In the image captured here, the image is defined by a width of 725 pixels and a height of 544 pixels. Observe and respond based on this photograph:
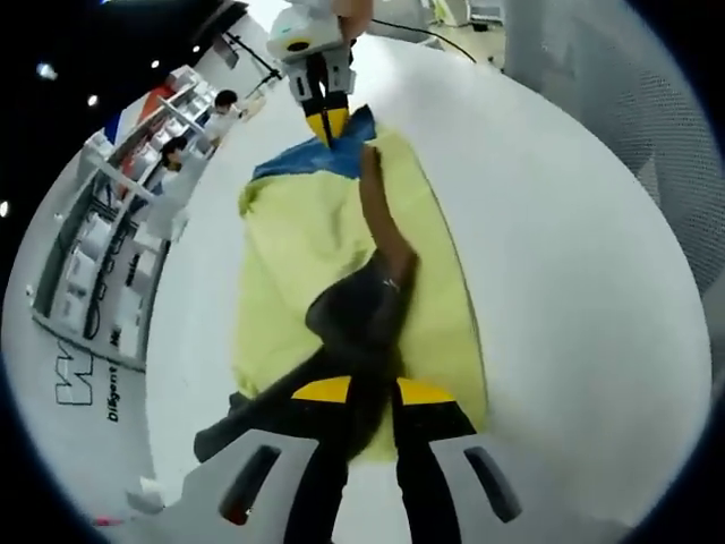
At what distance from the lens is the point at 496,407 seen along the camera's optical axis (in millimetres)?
95

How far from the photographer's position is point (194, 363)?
27.8 cm

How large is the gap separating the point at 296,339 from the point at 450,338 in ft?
0.371

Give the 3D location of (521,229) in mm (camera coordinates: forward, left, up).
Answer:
(122, -93, 26)

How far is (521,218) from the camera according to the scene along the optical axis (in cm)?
12.4

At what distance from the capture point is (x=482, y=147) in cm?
15.9

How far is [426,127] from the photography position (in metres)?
0.201

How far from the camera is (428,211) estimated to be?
0.161 metres

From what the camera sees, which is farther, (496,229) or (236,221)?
(236,221)

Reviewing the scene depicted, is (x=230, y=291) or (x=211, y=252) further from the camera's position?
(x=211, y=252)

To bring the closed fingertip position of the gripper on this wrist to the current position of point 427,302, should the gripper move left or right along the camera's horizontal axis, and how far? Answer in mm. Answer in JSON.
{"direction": "right", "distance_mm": 38}

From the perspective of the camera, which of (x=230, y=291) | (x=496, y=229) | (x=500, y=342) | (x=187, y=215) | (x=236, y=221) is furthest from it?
(x=187, y=215)

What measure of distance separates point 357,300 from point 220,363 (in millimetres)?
213

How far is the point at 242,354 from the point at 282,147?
36.4 centimetres

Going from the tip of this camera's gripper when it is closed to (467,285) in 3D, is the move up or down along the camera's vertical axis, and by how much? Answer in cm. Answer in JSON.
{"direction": "up", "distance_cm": 4.3}

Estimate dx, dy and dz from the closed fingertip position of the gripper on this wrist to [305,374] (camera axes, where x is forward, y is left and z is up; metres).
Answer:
(0.012, 0.036, -0.013)

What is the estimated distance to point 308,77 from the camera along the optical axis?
8.11 inches

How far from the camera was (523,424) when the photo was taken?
0.083 m

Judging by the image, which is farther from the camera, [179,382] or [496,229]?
[179,382]

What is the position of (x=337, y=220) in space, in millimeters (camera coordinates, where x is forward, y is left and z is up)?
(203, 26, 44)

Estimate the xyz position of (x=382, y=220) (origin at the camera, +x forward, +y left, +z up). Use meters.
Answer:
(0.177, -0.011, 0.038)

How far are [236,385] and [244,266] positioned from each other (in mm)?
139

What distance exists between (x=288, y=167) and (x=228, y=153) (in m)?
0.787

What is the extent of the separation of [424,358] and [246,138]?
898 mm

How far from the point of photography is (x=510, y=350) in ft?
0.338

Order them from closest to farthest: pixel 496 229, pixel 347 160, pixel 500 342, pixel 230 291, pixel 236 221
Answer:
pixel 500 342 → pixel 496 229 → pixel 347 160 → pixel 230 291 → pixel 236 221

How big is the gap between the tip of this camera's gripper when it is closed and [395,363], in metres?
0.020
